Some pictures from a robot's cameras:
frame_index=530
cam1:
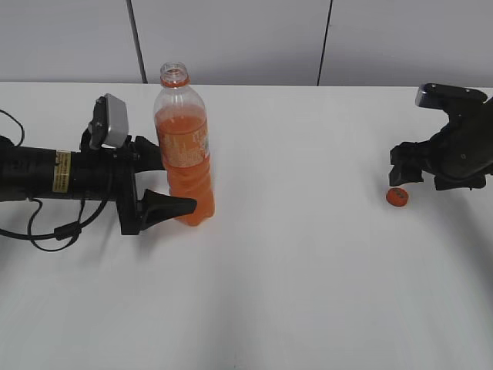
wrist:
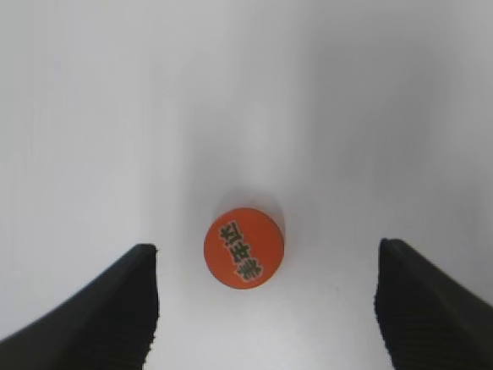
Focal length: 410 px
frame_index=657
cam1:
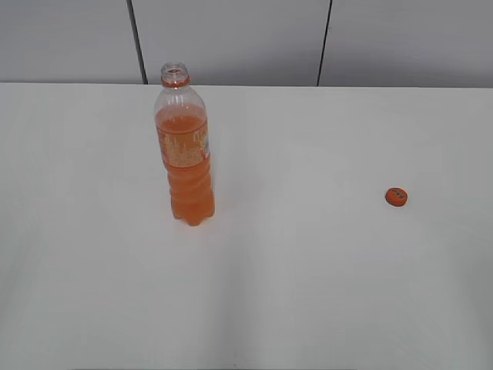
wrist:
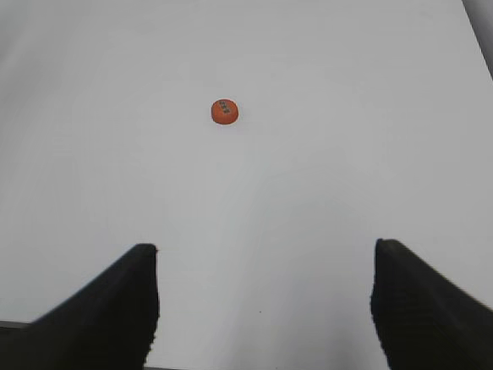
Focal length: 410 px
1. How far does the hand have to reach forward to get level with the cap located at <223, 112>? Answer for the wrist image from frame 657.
Approx. 13.8 inches.
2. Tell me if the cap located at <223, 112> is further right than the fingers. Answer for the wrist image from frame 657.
No.
